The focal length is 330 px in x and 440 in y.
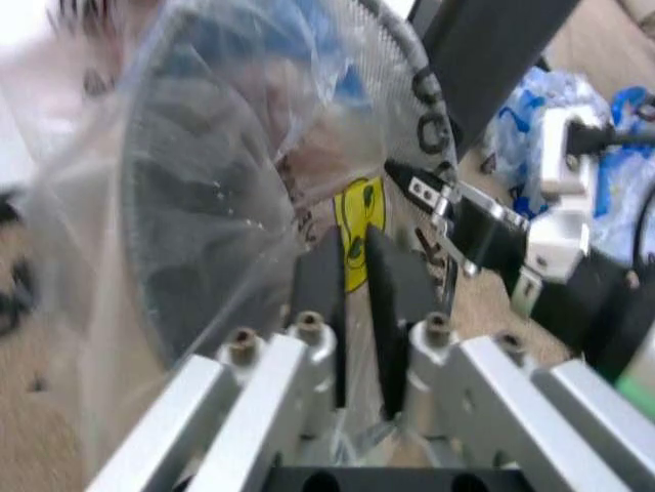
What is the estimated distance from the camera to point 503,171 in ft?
3.169

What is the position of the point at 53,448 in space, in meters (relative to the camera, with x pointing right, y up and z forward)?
(-0.336, -0.188, 0.408)

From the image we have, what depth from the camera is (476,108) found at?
2.515ft

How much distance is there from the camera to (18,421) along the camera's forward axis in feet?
1.336

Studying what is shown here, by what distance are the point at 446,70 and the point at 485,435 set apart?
0.765 meters

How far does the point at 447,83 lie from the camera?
0.738 meters

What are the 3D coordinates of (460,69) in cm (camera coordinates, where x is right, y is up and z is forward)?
(29.3, 28.7, 71.6)

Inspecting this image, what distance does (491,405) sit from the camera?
6.8 cm

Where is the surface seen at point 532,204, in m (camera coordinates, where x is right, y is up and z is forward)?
(0.577, 0.086, 0.915)

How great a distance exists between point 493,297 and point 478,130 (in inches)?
12.23

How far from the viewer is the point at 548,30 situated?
2.097 ft

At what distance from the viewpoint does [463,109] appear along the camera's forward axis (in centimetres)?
76.9

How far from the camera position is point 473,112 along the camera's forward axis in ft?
2.542

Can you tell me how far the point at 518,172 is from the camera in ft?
3.111
